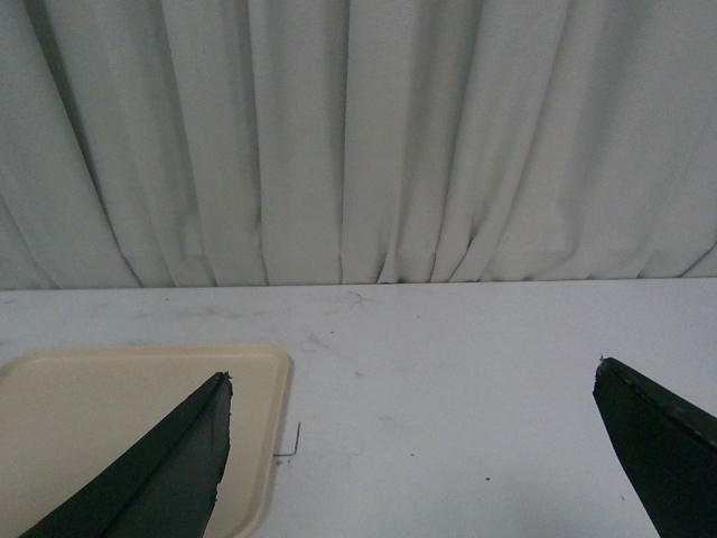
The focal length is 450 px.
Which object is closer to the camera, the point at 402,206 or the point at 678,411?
the point at 678,411

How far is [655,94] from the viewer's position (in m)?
0.466

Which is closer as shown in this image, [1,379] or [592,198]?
[1,379]

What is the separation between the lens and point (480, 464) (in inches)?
14.83

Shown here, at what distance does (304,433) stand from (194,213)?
30.3 cm

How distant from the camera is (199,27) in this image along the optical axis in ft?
1.376

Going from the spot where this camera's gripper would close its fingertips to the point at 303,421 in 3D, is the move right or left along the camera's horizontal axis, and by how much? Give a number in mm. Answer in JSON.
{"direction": "left", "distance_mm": 60}

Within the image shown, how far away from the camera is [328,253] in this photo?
0.587 m

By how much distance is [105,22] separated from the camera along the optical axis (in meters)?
0.406

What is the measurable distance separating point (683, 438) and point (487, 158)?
46.5cm

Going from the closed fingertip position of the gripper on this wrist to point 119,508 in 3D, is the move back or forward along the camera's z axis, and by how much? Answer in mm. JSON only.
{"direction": "back", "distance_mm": 38}

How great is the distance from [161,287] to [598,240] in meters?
0.596

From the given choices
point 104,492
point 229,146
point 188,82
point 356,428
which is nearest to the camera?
point 104,492

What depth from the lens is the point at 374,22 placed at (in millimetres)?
421

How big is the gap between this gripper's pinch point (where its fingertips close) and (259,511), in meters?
0.288

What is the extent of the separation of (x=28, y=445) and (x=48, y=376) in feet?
0.311

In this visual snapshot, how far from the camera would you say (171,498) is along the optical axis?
73mm

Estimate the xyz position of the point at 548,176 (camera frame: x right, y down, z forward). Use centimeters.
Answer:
(22.4, -11.6, 52.6)

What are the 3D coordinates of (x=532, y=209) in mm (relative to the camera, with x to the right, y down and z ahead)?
(215, -81, 551)

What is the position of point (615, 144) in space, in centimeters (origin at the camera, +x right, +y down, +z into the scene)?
(28.8, -14.6, 49.8)

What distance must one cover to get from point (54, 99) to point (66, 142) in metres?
0.046

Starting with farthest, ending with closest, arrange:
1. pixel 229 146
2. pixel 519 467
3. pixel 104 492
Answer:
1. pixel 229 146
2. pixel 519 467
3. pixel 104 492

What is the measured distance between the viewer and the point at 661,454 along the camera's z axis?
0.263ft

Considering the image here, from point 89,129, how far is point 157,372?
0.917ft

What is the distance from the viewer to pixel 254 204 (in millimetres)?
541

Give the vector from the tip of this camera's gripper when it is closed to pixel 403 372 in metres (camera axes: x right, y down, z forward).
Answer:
(0.040, 0.082, 0.373)
